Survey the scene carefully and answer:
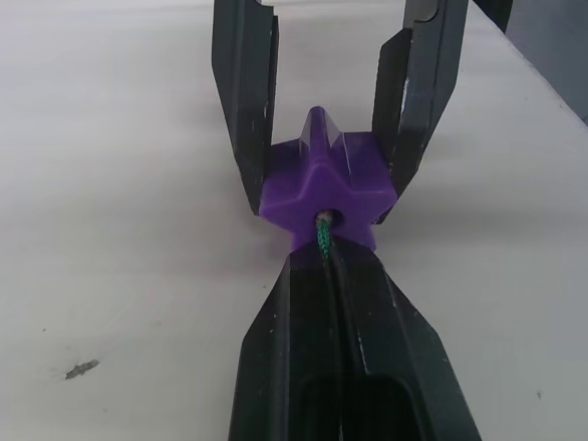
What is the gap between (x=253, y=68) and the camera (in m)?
0.093

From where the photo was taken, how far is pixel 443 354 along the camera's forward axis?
6.4 centimetres

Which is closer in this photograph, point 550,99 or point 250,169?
point 250,169

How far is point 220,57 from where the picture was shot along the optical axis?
3.64 inches

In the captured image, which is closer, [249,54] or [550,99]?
[249,54]

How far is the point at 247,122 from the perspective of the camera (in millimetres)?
97

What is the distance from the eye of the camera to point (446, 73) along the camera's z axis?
0.090 meters

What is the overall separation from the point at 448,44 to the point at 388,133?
25 millimetres

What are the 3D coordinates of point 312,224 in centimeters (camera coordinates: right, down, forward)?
(0.5, 0.1, 10.1)

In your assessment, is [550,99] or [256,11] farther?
[550,99]

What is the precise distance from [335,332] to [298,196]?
0.040 m

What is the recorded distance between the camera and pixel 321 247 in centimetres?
8.4

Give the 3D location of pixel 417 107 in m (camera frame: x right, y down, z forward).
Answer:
(0.030, -0.027, 0.094)

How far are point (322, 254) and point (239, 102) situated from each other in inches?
1.63

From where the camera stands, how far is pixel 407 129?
0.319 ft

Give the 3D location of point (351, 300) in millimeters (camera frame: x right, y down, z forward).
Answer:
(10, 14, 68)

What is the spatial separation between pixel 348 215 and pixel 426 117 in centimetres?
3.0

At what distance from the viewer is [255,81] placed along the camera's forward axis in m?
0.094

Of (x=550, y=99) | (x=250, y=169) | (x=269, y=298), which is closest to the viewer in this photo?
(x=269, y=298)

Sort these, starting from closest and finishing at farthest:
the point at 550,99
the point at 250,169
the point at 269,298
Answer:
the point at 269,298 → the point at 250,169 → the point at 550,99

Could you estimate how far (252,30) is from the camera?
0.293ft

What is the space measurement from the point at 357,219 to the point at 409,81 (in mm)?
35
